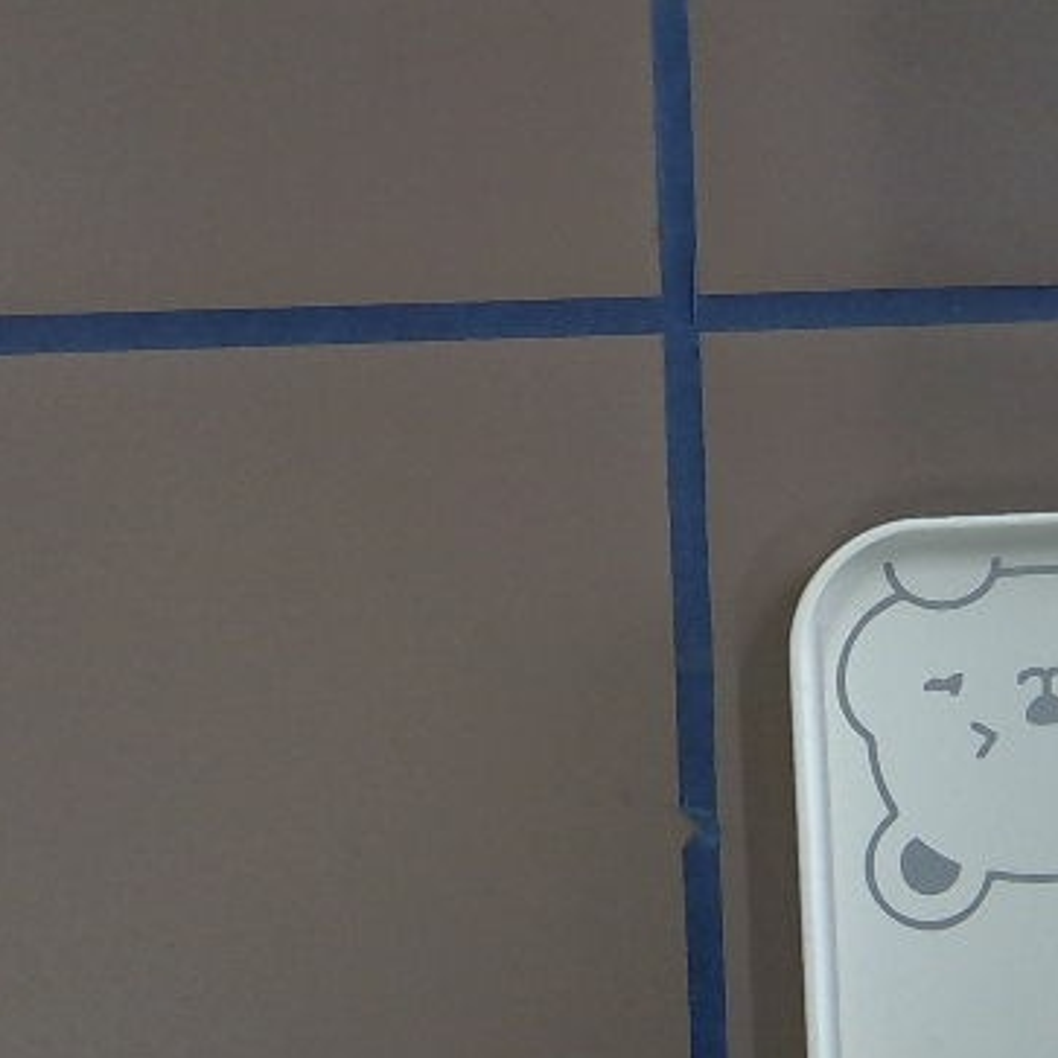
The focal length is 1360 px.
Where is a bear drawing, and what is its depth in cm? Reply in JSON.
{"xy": [1036, 712], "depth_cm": 36.5}
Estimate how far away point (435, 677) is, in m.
0.356
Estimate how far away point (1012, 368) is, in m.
0.364
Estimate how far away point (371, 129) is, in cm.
35.2
